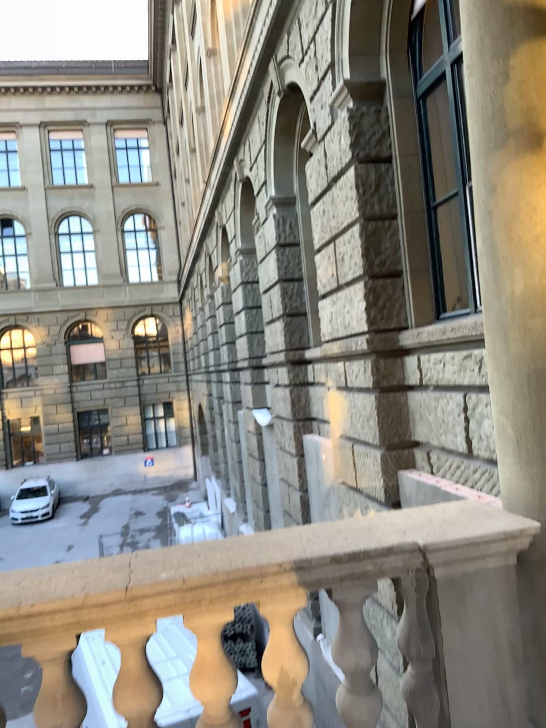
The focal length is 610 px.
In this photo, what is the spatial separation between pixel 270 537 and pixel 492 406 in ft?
2.95

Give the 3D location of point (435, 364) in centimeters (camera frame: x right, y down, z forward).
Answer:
(122, 6, 452)

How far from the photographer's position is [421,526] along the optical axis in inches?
75.1

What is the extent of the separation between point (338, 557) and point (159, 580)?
0.52 meters

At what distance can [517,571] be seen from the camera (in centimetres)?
204

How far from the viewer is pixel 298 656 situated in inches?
73.2

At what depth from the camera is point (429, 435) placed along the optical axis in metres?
4.64

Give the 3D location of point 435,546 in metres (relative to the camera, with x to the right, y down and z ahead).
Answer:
(0.50, 0.58, 1.85)

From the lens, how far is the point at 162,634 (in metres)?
1.79

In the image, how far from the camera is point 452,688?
188 cm

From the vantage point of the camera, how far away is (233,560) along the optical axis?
1769mm

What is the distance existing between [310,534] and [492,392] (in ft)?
2.64

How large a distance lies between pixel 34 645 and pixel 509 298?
1793 millimetres

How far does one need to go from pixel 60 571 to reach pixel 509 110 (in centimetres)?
201

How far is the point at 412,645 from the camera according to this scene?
195 cm

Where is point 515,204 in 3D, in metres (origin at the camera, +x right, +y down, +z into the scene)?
(0.79, -0.49, 1.97)

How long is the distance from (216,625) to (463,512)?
0.87 meters

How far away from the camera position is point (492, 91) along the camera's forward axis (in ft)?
6.69
